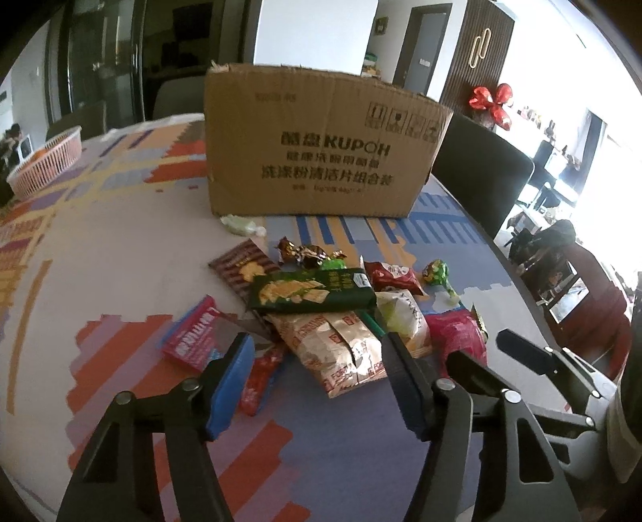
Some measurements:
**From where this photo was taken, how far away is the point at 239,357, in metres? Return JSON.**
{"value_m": 0.092}

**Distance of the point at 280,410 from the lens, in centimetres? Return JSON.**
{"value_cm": 13.6}

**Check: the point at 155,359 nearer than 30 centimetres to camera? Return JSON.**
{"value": true}

